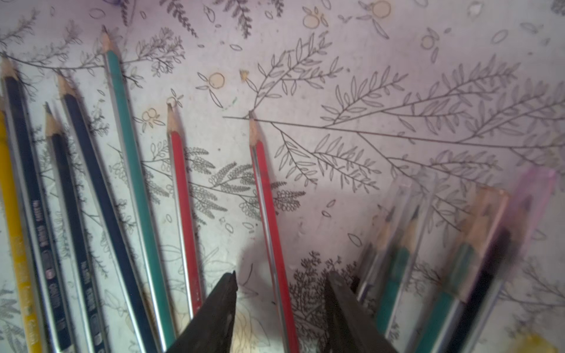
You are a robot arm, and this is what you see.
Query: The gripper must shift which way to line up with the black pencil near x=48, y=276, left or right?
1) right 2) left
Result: 2)
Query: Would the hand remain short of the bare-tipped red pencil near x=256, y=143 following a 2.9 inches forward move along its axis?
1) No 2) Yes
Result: 1)
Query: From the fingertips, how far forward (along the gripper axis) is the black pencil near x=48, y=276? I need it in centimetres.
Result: 1.2 centimetres
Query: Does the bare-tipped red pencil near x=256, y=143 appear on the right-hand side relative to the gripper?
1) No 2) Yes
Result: 1)
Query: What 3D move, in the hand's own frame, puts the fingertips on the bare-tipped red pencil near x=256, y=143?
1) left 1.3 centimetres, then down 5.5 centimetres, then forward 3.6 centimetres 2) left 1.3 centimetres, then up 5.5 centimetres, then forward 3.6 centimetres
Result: 2)
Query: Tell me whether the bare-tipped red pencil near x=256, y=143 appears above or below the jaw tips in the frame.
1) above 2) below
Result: 1)
